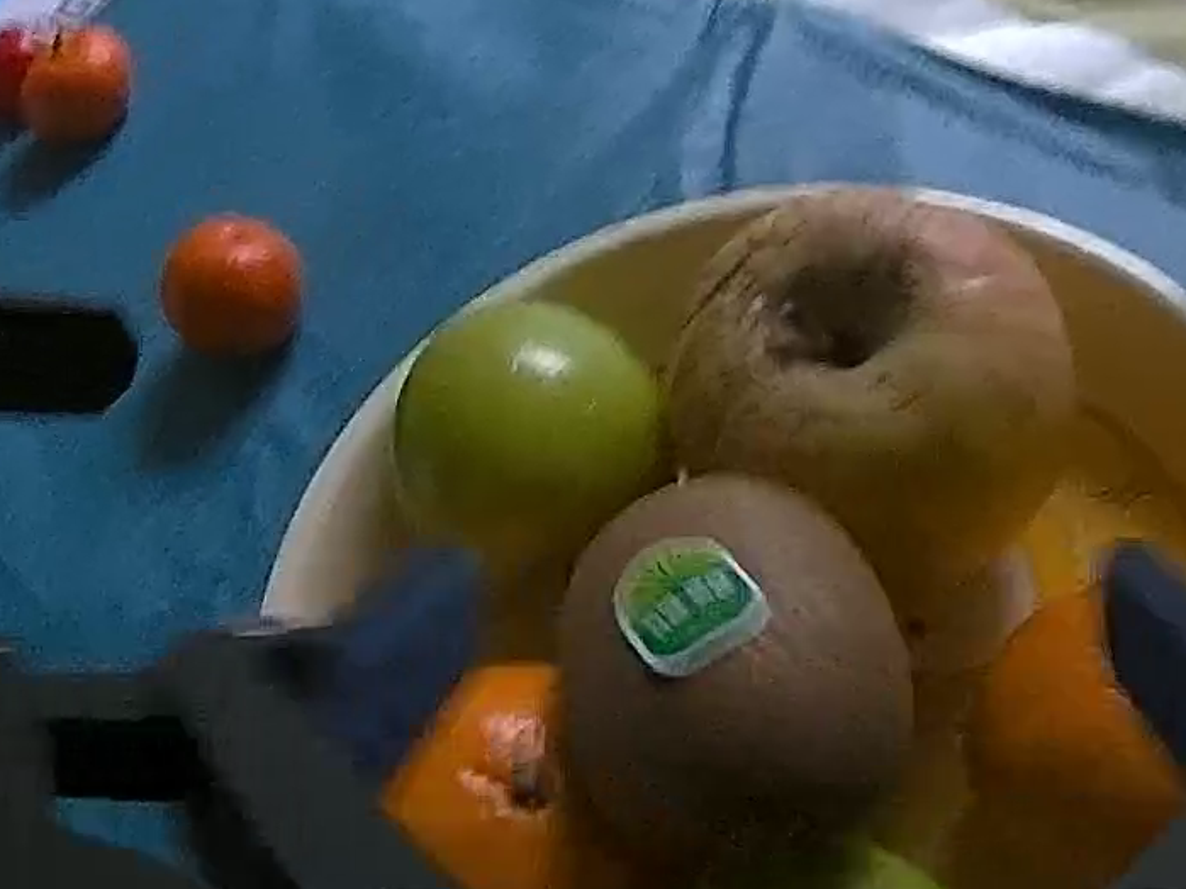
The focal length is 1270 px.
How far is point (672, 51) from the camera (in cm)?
36.3
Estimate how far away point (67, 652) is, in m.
0.25
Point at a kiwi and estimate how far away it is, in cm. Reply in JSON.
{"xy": [728, 645], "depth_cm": 15.5}
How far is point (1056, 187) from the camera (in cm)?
31.7
